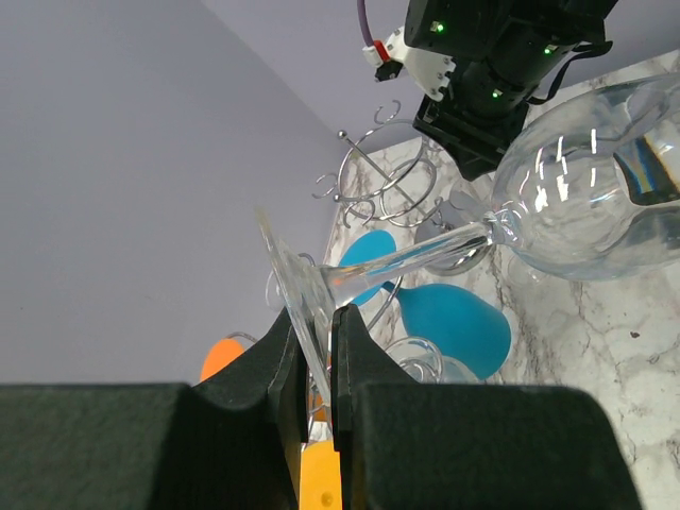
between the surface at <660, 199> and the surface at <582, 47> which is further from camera I think the surface at <582, 47>.
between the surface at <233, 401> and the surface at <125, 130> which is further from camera I think the surface at <125, 130>.
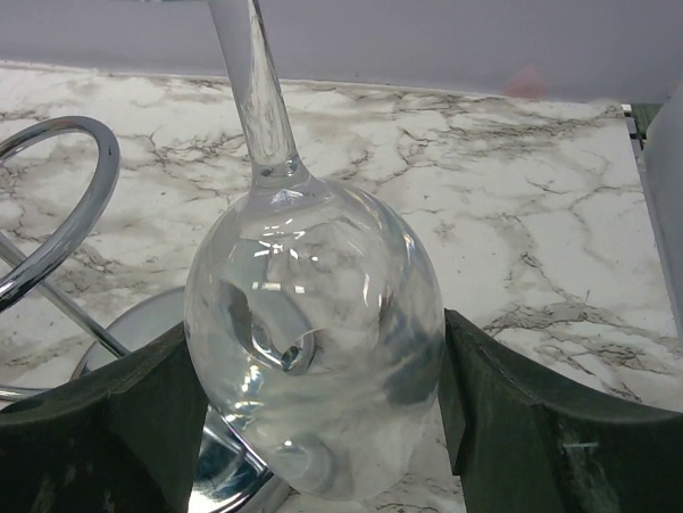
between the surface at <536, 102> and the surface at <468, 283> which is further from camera I think the surface at <536, 102>.
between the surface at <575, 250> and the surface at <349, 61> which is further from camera I think the surface at <349, 61>.
